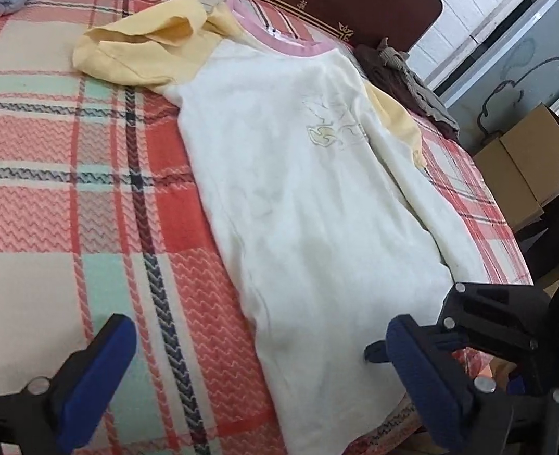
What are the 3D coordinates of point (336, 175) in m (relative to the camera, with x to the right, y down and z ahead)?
(0.045, -0.040, 0.246)

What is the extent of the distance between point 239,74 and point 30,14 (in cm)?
20.2

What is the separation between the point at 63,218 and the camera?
11.6 centimetres

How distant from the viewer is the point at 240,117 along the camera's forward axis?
215mm

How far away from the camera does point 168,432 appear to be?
97mm

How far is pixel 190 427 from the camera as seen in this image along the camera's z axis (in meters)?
0.103

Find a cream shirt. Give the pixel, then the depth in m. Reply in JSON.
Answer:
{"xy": [315, 226], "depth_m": 0.197}

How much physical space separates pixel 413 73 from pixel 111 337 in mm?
763

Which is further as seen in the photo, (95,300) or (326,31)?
(326,31)

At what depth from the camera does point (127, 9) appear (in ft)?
0.765

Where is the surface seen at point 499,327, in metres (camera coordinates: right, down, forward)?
(0.126, 0.055, 0.144)

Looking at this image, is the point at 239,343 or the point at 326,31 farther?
the point at 326,31

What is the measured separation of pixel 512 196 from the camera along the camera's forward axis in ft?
3.486

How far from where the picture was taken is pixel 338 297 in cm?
17.6

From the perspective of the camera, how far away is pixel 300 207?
0.651 ft

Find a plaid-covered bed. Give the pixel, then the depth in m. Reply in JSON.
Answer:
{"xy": [12, 194], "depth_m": 0.105}

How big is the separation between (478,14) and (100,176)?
978mm

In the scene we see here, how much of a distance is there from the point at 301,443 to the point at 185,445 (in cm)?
5.3

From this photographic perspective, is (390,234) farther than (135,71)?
Yes
